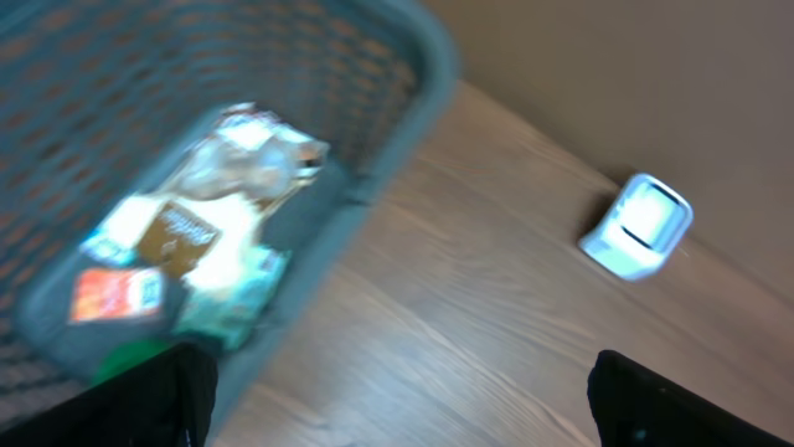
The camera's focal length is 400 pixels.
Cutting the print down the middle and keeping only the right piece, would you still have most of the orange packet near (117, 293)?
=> no
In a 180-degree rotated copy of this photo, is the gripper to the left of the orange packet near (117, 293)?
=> yes
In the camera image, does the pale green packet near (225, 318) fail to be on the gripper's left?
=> no
